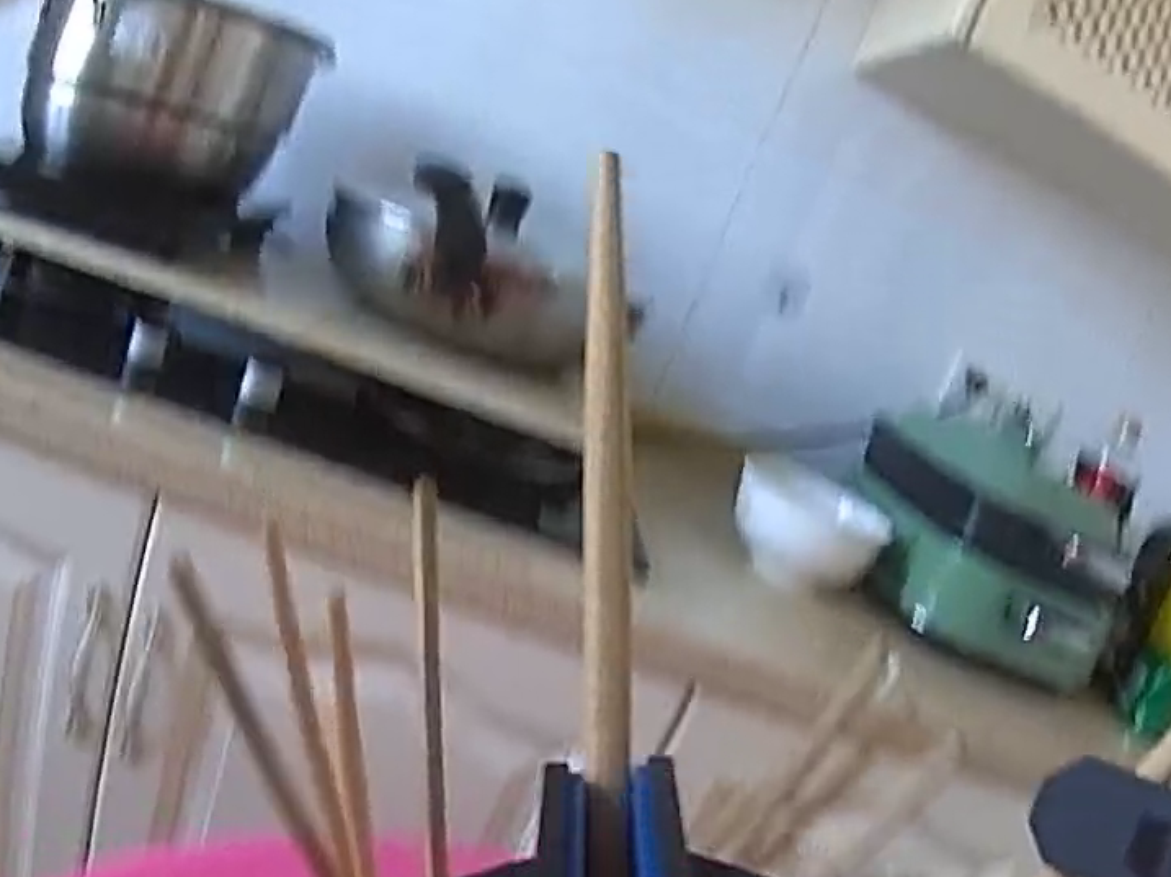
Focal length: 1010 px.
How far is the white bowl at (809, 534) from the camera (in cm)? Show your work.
Actual size ≈ 13.5 cm
Edges: (736, 499), (869, 566)
Size in the image = √((869 − 736)² + (566 − 499)²) = 149 px
Depth = focal length × actual size ÷ size in the image = 1010 × 13.5 ÷ 149 = 91.5 cm
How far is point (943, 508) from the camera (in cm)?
89.7
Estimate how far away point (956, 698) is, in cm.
80.5
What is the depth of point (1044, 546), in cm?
83.1
